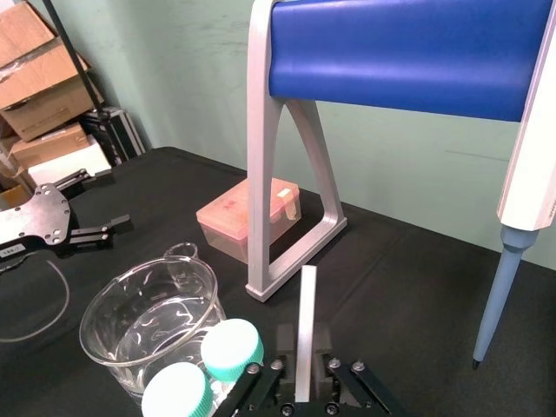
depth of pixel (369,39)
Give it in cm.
approx. 21.8 centimeters

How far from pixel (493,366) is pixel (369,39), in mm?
approx. 272 millimeters

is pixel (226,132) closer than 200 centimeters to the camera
yes

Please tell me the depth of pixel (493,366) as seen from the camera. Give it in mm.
approx. 279 millimeters

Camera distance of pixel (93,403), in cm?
approx. 30.9 centimeters

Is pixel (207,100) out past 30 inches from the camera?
yes

